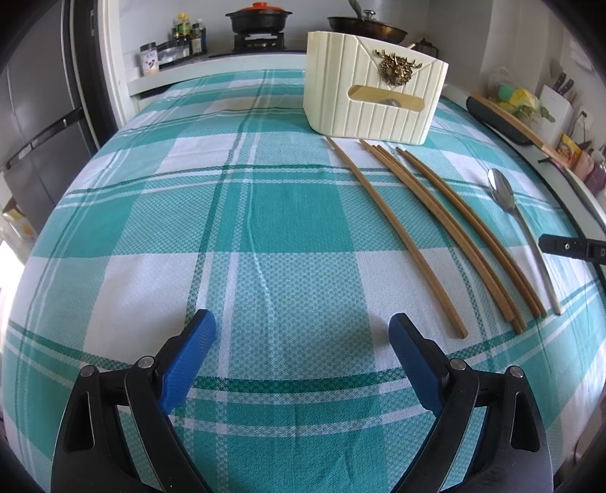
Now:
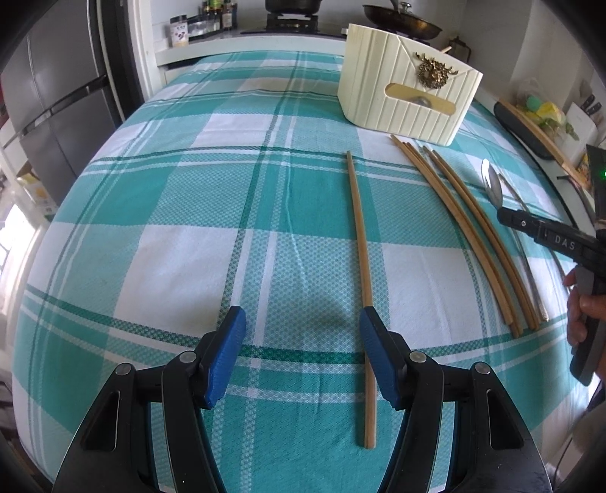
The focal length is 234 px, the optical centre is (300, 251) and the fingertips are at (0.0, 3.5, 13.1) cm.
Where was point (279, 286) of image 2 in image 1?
[242, 311]
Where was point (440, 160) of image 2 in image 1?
[414, 159]
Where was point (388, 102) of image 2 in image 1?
[352, 105]
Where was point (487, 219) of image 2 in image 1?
[473, 212]
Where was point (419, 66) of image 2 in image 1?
[380, 64]
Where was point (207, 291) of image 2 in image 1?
[169, 320]
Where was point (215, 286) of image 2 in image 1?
[177, 314]
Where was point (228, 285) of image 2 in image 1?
[190, 314]
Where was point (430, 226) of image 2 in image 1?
[409, 228]
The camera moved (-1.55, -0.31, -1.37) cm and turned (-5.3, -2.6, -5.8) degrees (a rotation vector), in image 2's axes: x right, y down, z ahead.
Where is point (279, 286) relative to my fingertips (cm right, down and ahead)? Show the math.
In image 1: (242, 311)
Lens distortion: too large to triangulate
Depth ≈ 13.6 cm
Right of the camera = (x − centre x) × depth / focal length = (279 − 300) × 13.6 / 234 = -1.2 cm
Down from the camera = (y − centre y) × depth / focal length = (286 − 251) × 13.6 / 234 = 2.0 cm
From the fingertips = (right, down, depth) − fingertips = (-1.2, 2.0, 13.6) − (0.0, 3.5, 13.1) = (-1.2, -1.5, 0.5) cm
Between the fingers? maybe
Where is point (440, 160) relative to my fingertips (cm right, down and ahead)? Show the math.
In image 1: (414, 159)
Lens distortion: too large to triangulate
Depth ≈ 22.7 cm
Right of the camera ≈ 16.5 cm
Down from the camera ≈ -10.7 cm
From the fingertips = (right, down, depth) − fingertips = (16.5, -10.7, 22.7) − (0.0, 3.5, 13.1) = (16.5, -14.2, 9.6) cm
Between the fingers? no
